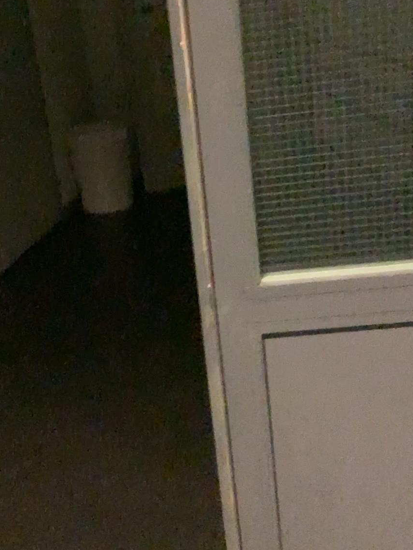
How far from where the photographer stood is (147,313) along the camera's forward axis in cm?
358

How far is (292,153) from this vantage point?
3.67 feet

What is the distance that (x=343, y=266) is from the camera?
118 centimetres

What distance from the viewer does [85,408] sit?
2.87 m

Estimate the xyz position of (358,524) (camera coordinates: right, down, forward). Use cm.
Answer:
(25, 41, 134)

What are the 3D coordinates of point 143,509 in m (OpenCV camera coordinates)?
(-0.19, 0.69, 2.33)

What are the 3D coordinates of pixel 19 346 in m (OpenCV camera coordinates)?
(-0.81, 0.31, 3.38)

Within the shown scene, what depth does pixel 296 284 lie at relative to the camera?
1.17m

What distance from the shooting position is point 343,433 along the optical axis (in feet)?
4.18

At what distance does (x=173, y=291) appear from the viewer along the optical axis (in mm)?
3790

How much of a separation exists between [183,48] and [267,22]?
12 centimetres

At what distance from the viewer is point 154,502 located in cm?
236

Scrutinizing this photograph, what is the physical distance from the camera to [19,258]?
14.6ft

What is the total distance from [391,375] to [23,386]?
2.10 meters

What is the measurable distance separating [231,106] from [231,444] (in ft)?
1.83

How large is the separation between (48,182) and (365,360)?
3.89 m
